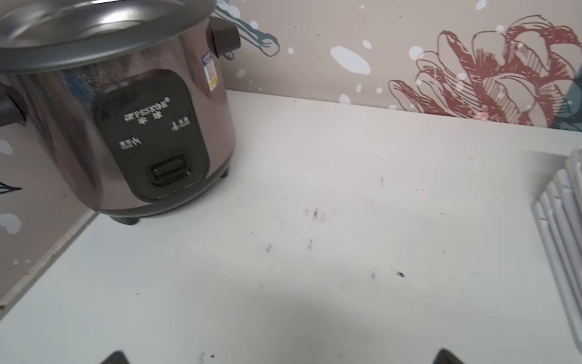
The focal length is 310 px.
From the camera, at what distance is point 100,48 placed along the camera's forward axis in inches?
8.01

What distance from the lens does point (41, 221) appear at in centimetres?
33.8

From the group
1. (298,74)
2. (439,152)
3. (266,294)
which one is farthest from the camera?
(298,74)

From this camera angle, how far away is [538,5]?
365mm

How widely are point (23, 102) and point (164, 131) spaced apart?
0.338ft

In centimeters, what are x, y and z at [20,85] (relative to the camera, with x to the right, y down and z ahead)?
(-18.9, -6.3, 20.8)

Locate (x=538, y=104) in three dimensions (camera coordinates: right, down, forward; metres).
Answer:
(0.322, -0.095, 0.418)

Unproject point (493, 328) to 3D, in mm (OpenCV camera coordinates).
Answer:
(151, 103, 234)

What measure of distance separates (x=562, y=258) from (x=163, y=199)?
35.3 cm

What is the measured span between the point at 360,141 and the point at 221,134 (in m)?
0.182

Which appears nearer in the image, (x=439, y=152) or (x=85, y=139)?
(x=85, y=139)

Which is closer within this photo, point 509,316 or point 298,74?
point 509,316

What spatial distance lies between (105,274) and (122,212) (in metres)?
0.057

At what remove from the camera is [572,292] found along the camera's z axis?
0.815ft

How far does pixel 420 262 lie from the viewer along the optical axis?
0.907ft

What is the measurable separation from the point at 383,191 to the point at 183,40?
239 millimetres

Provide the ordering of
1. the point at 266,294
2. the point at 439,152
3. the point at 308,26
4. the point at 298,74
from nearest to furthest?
the point at 266,294 < the point at 439,152 < the point at 308,26 < the point at 298,74

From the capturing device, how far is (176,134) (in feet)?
0.846

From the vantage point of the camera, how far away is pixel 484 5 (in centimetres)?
37.8

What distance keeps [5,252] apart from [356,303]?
36.2cm

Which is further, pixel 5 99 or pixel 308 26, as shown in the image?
pixel 308 26

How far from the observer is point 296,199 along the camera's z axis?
1.108 ft

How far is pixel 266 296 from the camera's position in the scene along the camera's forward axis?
259mm
